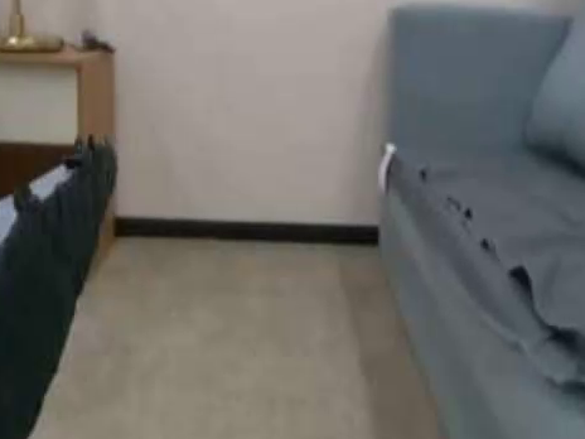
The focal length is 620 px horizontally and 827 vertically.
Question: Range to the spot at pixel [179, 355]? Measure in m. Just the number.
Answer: 1.34

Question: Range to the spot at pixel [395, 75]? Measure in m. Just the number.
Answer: 1.74

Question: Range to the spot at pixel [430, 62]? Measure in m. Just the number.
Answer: 1.72

